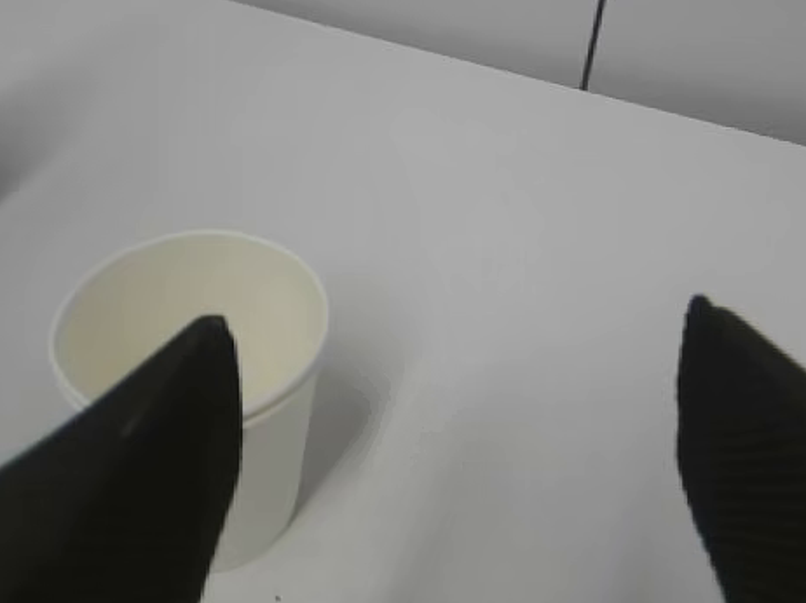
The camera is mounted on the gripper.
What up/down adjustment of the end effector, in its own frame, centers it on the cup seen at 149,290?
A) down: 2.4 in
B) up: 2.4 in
A
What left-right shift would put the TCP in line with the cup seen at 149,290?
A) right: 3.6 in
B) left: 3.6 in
B
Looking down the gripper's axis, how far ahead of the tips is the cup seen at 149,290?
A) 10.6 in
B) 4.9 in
B
